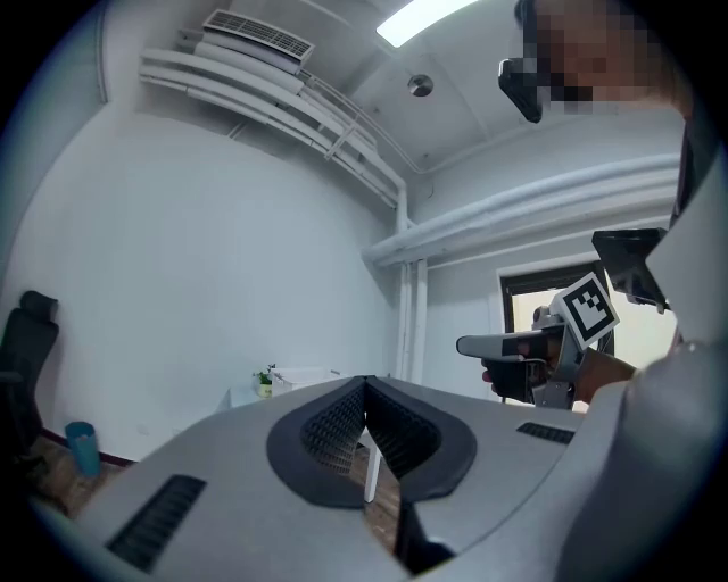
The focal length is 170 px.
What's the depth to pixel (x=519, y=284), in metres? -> 1.254 m
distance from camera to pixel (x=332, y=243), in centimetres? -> 155.1 cm
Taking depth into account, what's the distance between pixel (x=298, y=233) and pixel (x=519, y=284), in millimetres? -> 1998 mm
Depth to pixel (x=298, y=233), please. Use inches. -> 52.2 in
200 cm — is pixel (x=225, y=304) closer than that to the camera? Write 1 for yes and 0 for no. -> 1
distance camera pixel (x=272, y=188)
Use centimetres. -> 120.2 cm
